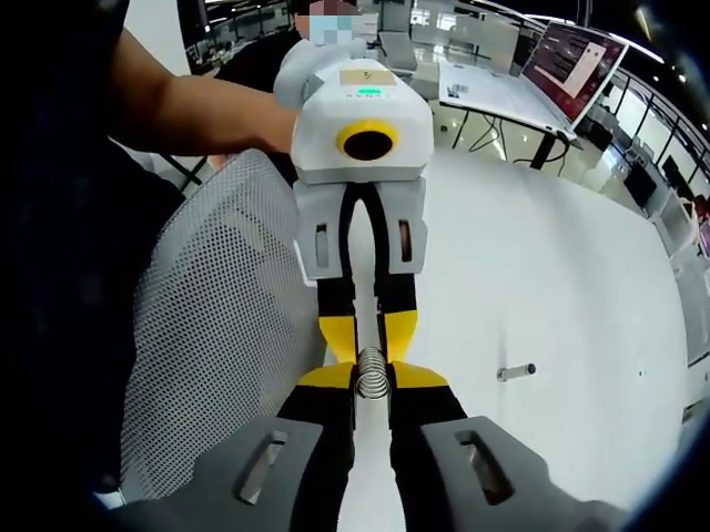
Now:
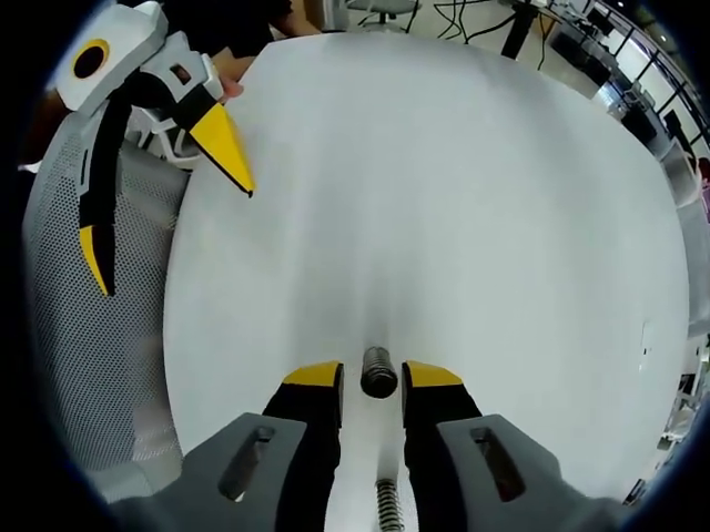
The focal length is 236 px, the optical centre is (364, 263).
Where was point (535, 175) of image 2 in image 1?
[559, 270]
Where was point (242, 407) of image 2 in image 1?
hidden
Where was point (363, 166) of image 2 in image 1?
[474, 270]
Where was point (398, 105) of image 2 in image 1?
[485, 226]
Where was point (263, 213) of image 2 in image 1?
[420, 294]
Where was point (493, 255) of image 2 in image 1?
[540, 320]
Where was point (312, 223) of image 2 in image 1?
[452, 303]
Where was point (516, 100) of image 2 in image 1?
[548, 213]
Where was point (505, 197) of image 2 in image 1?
[544, 287]
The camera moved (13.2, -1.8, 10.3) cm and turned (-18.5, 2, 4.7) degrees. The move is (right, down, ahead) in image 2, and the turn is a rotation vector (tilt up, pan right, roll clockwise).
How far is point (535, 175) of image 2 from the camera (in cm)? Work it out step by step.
Match in image 1: (559, 270)
Lens distortion: too large to triangulate
Estimated depth ≈ 17.4 cm
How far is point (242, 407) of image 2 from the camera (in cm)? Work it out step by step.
Match in image 1: hidden, so can't triangulate
Estimated depth ≈ 13.4 cm
